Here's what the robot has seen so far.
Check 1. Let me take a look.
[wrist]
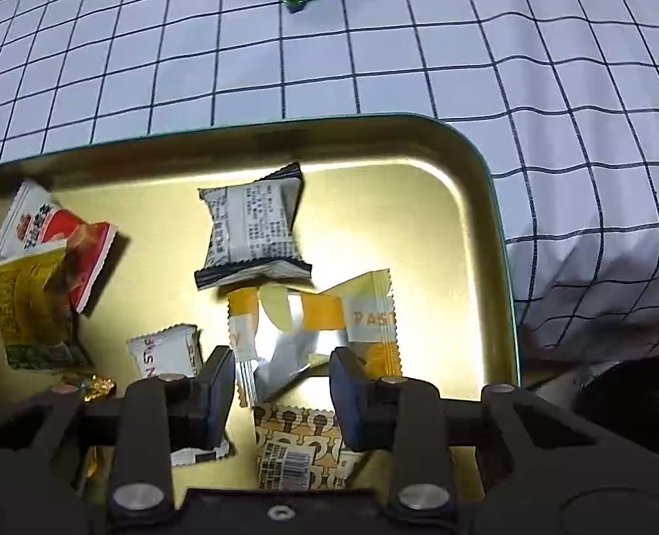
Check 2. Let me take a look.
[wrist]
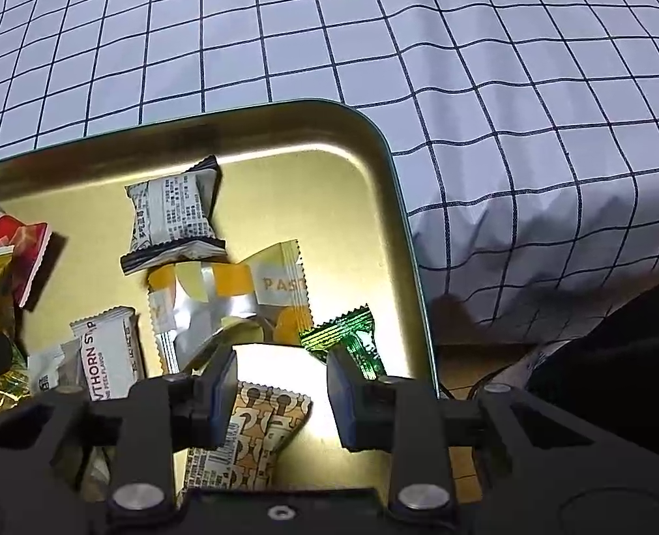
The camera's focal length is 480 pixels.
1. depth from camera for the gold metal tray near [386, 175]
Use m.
Close to 0.224 m.
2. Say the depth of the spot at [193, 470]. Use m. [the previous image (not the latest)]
The spot at [193, 470] sits about 0.206 m away.
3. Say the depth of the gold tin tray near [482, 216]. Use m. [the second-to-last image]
0.213 m or so.
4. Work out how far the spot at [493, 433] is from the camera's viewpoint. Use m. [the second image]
0.077 m from the camera.
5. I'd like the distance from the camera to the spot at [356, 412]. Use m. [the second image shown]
The depth is 0.092 m.
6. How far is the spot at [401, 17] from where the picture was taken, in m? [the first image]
Around 0.269 m.
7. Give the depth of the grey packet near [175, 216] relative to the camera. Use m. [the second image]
Estimated at 0.218 m.
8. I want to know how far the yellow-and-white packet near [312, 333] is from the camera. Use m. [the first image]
It's 0.203 m away.
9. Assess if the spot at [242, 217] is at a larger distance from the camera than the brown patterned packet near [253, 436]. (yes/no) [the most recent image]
Yes.
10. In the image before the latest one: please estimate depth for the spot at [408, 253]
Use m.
Estimated at 0.226 m.
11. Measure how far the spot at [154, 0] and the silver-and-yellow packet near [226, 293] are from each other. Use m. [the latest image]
Approximately 0.252 m.
